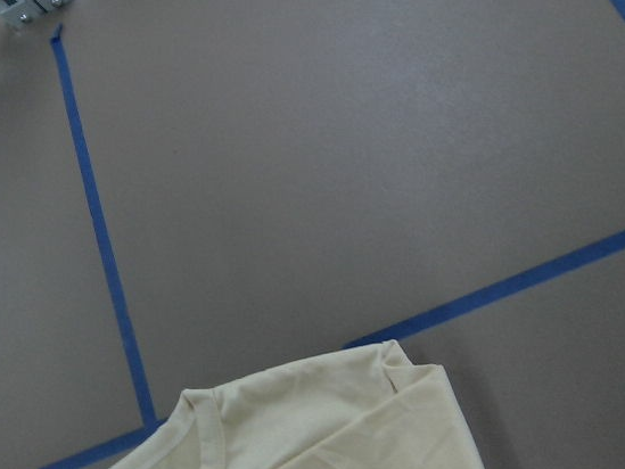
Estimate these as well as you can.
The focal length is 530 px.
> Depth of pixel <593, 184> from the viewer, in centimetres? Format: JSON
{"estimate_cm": 33.0}
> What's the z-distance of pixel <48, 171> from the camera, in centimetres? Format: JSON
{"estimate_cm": 42.2}
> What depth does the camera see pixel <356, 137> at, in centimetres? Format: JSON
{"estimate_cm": 37.3}
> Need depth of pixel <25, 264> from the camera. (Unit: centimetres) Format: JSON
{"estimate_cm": 40.3}
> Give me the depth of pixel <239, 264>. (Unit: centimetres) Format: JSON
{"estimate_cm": 36.6}
